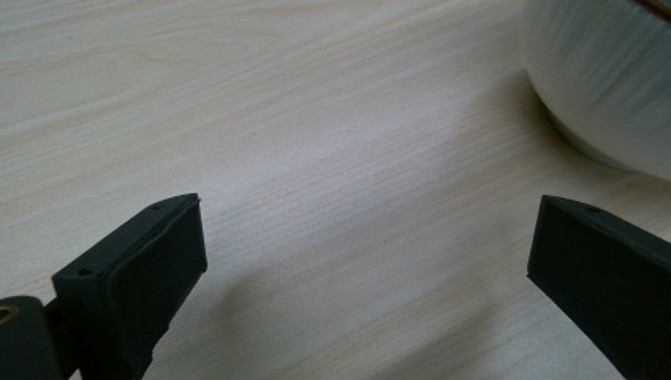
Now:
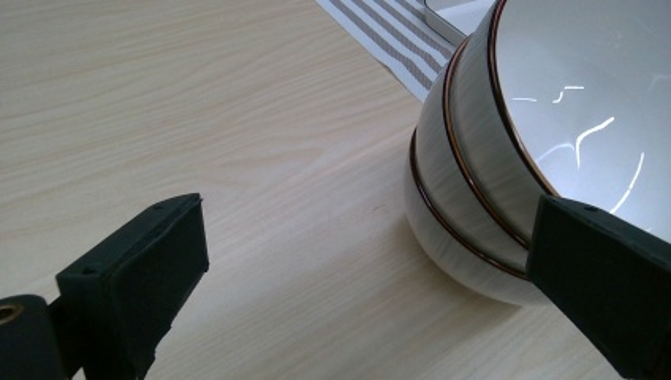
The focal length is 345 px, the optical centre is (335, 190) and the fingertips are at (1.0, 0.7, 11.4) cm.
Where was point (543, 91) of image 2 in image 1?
out of view
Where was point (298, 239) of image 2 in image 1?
[349, 103]
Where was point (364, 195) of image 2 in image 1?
[443, 56]
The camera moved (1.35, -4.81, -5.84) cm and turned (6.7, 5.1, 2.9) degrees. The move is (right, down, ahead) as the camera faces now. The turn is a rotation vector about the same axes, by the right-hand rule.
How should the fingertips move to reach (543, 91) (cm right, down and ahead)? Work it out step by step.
Same point in image 1: out of view, so can't triangulate
Depth: about 15.1 cm
Right of the camera = (x - centre x) * depth / focal length = (543 - 335) * 15.1 / 345 = 9.1 cm
Down from the camera = (y - centre y) * depth / focal length = (91 - 190) * 15.1 / 345 = -4.3 cm
From the fingertips = (right, down, depth) - fingertips = (9.1, -4.3, 15.1) - (1.0, 0.7, 11.4) = (8.1, -5.0, 3.7) cm
Between the fingers? no
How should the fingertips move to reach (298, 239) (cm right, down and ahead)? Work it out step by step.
Same point in image 1: (349, 103)
Lens distortion: small
Without the rotation = (349, 103) rotated by (-6.7, -5.1, -2.9) degrees = (315, 145)
Disparity in y = 145 - 239 = -94 px
Pixels from centre = 145 - 190 = -45 px
Depth = (focal length * move down - pixels from centre * move ahead) / disparity = (345 * (-4.81) - (-45) * (-5.84)) / (-94) = (-1659.45 - 262.8) / (-94) = -1922.25 / (-94) = 20.4 cm
Right of the camera = (x - centre x) * depth / focal length = (298 - 335) * 20.4 / 345 = -2.2 cm
Down from the camera = (y - centre y) * depth / focal length = (239 - 190) * 20.4 / 345 = 2.9 cm
From the fingertips = (right, down, depth) - fingertips = (-2.2, 2.9, 20.4) - (1.0, 0.7, 11.4) = (-3.2, 2.2, 9.0) cm
Between the fingers? no
